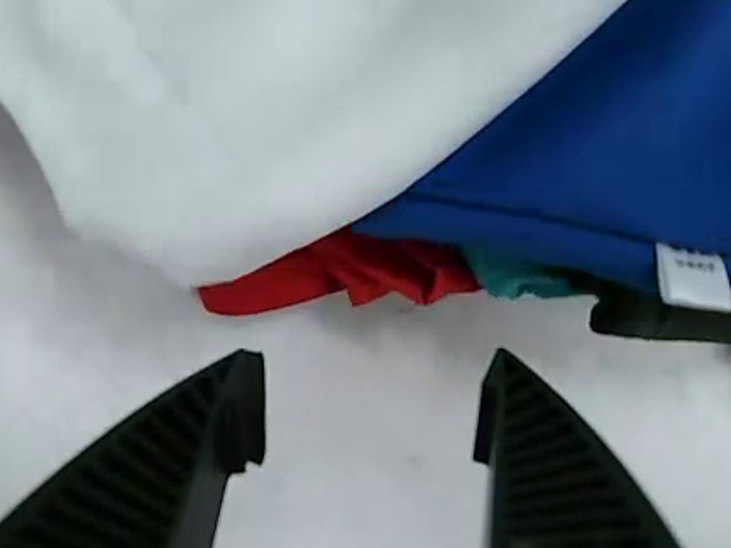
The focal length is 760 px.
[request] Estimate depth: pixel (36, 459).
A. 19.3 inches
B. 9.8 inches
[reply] B
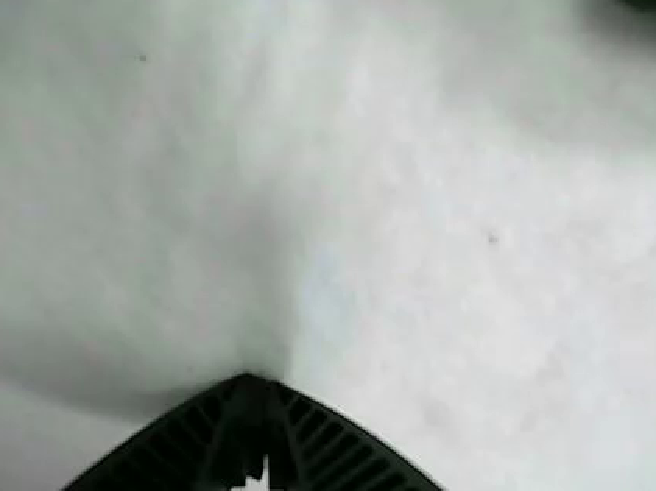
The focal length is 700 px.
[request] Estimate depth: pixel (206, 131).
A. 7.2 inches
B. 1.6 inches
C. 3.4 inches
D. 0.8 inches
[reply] C
